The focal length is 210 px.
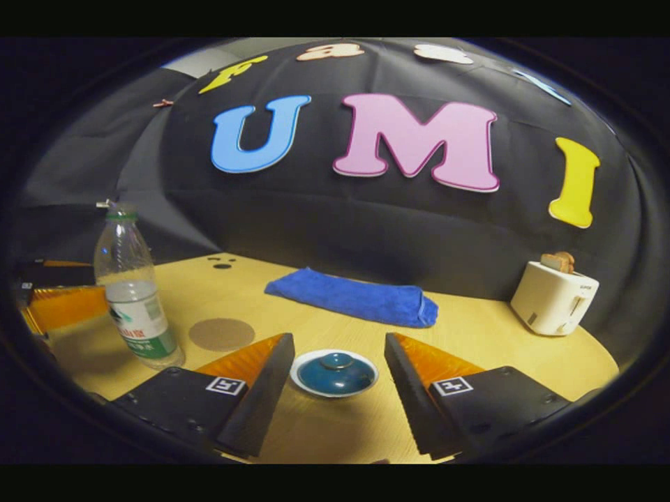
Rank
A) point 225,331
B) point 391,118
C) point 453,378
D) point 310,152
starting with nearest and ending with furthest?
point 453,378 → point 225,331 → point 391,118 → point 310,152

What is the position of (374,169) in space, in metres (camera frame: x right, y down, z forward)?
(0.086, -0.207, 0.432)

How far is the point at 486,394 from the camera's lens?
0.138 feet

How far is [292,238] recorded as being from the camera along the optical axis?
1.831 ft

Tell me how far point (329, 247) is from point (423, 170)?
31.4 centimetres

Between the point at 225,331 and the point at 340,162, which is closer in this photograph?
the point at 225,331

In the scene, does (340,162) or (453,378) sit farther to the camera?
(340,162)

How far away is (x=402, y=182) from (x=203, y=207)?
2.024 ft

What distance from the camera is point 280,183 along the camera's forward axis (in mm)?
507

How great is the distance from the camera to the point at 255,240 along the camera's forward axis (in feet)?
1.97

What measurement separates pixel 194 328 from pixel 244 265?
34.8 cm

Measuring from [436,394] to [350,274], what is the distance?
19.26 inches

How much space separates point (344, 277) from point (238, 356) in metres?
0.46

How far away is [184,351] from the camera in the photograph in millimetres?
177

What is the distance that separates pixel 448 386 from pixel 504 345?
33.8cm

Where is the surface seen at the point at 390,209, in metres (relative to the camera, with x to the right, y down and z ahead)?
(0.123, -0.107, 0.455)

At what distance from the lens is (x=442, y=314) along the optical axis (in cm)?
37.2

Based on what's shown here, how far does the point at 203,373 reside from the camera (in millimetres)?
64

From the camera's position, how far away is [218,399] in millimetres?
47

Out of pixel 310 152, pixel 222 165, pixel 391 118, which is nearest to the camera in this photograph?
pixel 391 118

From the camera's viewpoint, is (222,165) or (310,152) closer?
(310,152)

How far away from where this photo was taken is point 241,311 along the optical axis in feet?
1.06

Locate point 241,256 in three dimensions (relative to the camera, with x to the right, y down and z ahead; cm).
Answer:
(-30.7, 1.4, 64.8)
